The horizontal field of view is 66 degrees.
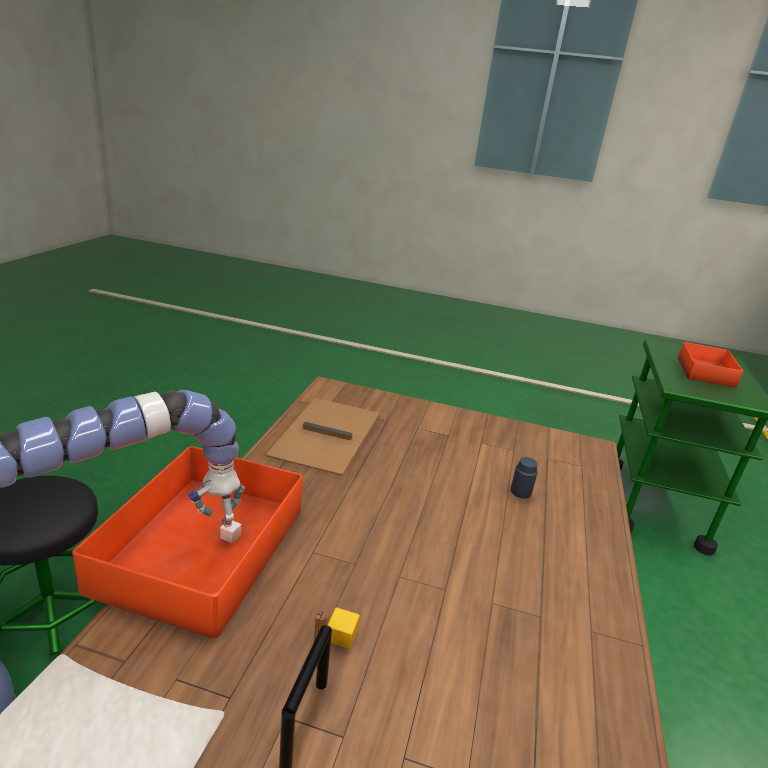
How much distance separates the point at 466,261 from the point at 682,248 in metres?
2.04

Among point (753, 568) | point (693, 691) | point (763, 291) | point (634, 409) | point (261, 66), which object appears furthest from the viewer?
point (261, 66)

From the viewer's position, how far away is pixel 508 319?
5847mm

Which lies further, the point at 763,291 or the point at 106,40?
the point at 106,40

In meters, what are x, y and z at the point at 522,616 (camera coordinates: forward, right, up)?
(1.438, 0.339, -0.570)

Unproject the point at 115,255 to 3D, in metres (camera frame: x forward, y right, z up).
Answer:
(6.375, -2.917, 1.396)

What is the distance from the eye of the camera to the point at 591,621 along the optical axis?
1.45 m

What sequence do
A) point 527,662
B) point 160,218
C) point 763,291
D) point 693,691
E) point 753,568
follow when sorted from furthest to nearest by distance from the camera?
1. point 160,218
2. point 763,291
3. point 753,568
4. point 693,691
5. point 527,662

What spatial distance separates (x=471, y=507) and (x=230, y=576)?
0.80 m

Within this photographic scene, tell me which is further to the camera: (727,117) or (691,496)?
(727,117)

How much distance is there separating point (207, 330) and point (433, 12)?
3.50 meters

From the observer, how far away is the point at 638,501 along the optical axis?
328.0cm

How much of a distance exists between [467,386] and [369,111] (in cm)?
312.8

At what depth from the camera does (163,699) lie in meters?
1.15

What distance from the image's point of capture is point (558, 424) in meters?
3.99

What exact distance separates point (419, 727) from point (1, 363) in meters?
3.91

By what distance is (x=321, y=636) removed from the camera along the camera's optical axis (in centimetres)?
111.9

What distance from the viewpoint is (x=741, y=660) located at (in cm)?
236.5

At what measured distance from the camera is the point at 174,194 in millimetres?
6684

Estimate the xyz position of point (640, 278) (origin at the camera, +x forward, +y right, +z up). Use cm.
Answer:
(572.3, 250.1, 102.9)

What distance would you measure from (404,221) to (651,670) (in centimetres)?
533.3

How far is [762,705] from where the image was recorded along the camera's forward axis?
2.19 meters
